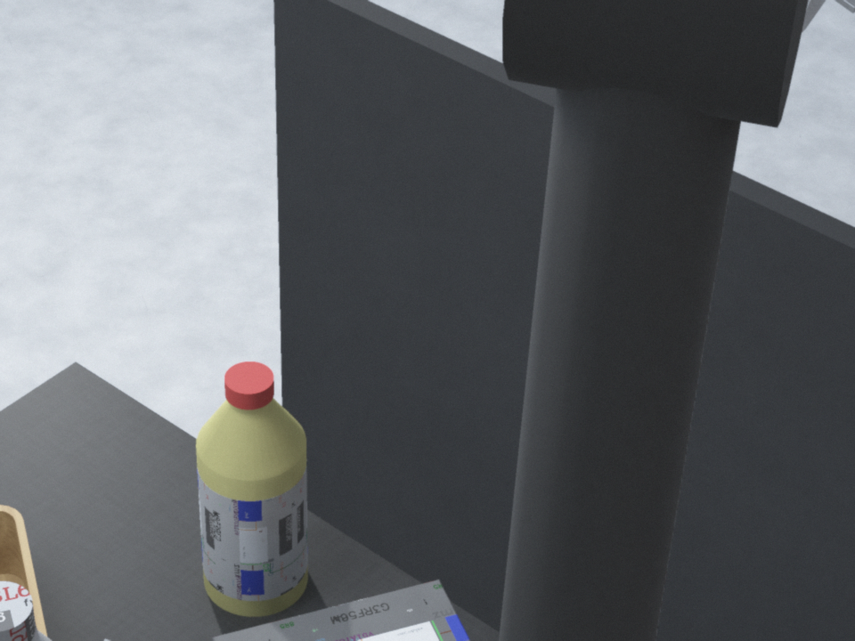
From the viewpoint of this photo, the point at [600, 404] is 68 centimetres away.
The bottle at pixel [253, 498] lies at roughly 124 centimetres from the camera.
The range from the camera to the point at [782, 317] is 133 centimetres.
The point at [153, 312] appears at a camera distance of 276 centimetres.
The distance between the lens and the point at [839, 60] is 331 centimetres.
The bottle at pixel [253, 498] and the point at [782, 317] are 37 centimetres apart.
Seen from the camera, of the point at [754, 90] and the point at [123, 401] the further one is the point at [123, 401].
